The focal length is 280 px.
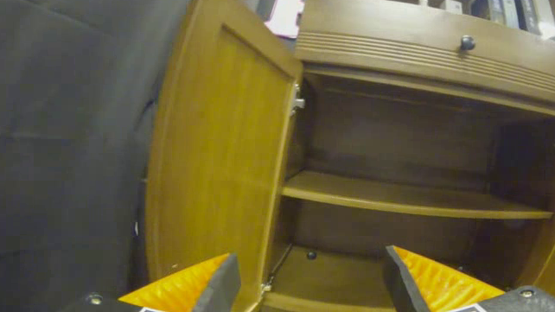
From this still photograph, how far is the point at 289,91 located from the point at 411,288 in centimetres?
34.6

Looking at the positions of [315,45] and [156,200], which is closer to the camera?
[156,200]

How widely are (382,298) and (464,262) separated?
0.409 meters

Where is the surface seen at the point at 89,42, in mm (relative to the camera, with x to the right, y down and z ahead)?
(-624, -380, 668)

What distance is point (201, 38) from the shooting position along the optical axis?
7.09 inches

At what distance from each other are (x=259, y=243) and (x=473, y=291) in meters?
0.362

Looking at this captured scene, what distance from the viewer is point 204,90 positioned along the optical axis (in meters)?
0.206

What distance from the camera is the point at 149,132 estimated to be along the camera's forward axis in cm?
101.5

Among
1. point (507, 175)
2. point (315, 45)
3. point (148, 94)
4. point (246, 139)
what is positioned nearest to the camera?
point (246, 139)

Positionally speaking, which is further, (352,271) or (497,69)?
(352,271)

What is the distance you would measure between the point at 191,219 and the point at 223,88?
0.131 meters

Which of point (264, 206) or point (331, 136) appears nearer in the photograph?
point (264, 206)

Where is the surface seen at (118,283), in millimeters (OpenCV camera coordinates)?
(-649, 602, 869)

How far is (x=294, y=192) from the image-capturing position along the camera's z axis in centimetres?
43.3

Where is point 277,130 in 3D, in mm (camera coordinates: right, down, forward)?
(-1, -40, 387)

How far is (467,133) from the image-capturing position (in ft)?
2.124

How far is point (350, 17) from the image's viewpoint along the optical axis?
14.41 inches

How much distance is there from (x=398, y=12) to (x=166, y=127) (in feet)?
1.284

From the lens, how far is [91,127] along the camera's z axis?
0.757 m

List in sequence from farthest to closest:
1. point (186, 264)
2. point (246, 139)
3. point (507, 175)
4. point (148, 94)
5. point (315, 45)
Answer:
point (148, 94)
point (507, 175)
point (315, 45)
point (246, 139)
point (186, 264)

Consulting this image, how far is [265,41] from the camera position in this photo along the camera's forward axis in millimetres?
278

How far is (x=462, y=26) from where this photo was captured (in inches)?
12.55

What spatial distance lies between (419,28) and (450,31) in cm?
5.4
